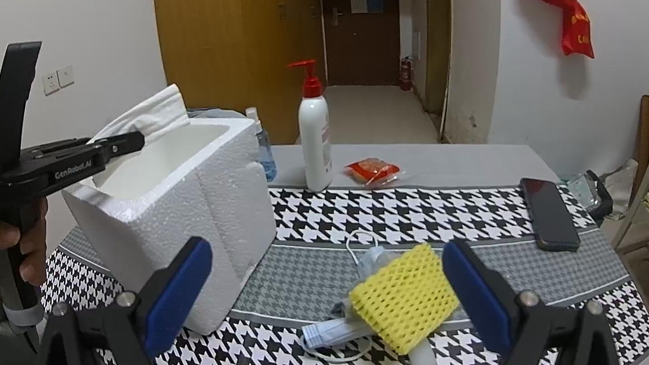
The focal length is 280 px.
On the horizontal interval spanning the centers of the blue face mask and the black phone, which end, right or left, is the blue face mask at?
Left.
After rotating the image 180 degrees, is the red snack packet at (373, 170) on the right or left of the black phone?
Right.
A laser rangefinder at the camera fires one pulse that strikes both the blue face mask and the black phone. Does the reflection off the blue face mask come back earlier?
Yes.
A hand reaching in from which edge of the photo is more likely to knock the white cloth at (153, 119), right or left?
Left.
